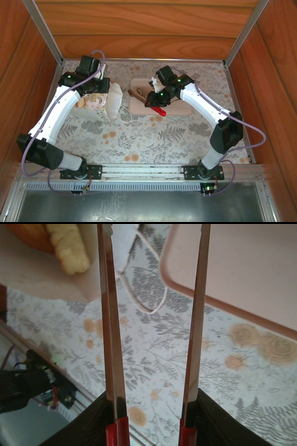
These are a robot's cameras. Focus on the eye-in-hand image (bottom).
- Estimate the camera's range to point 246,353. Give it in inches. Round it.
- ~9 inches
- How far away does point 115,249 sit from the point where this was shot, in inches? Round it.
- ~12 inches
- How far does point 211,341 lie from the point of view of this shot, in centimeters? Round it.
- ~25 centimeters
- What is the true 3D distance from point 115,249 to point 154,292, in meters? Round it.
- ~0.10 meters
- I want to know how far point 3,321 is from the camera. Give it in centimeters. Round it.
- ~56 centimeters
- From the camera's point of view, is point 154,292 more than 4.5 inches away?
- yes
